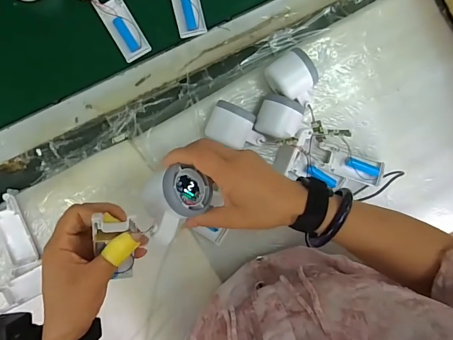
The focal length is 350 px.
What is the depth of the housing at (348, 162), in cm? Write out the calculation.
Opposite edges: (319, 146), (383, 172)
True size: about 10.5 cm
Apparent size = sqrt((383 - 319)^2 + (172 - 146)^2) = 69 px
Distance = focal length * true size / apparent size = 350 * 10.5 / 69 = 53.3 cm
